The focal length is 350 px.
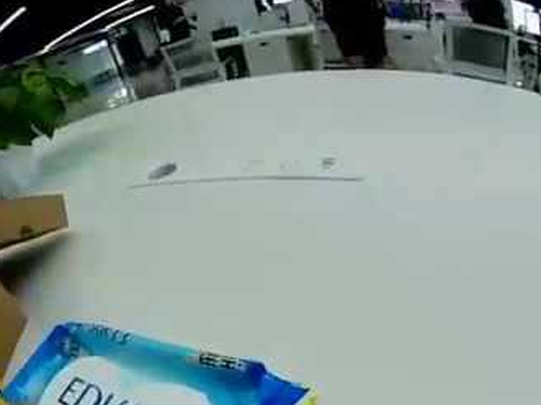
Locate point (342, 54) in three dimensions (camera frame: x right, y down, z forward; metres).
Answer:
(0.595, -1.215, 2.579)

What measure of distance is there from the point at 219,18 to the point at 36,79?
5094mm

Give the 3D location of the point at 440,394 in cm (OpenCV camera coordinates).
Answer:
(9.2, 8.9, 14.3)

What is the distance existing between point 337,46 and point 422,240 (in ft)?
8.890

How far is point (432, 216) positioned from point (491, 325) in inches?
4.55

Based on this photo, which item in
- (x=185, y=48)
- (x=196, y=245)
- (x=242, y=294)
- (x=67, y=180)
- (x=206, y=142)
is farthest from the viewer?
(x=185, y=48)

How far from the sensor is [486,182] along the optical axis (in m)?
0.311

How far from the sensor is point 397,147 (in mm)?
394

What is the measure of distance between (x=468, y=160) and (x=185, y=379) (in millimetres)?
368

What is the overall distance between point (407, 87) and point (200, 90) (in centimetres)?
55.5

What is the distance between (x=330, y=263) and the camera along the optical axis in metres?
0.240

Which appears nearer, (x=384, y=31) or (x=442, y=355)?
(x=442, y=355)

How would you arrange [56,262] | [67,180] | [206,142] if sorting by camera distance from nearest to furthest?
1. [56,262]
2. [206,142]
3. [67,180]

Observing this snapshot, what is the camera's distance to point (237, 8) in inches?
191.91

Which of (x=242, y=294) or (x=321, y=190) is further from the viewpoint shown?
(x=321, y=190)

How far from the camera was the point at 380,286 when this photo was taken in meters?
0.214

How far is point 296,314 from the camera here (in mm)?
205

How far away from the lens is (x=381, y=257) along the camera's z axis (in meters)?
0.238

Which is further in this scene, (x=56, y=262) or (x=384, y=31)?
(x=384, y=31)

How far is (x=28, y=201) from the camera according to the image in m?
0.286

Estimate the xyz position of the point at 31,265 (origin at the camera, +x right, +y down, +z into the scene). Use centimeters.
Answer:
(-27.4, 5.7, 32.9)

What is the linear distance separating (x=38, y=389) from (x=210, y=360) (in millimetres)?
106

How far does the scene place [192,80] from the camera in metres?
3.157
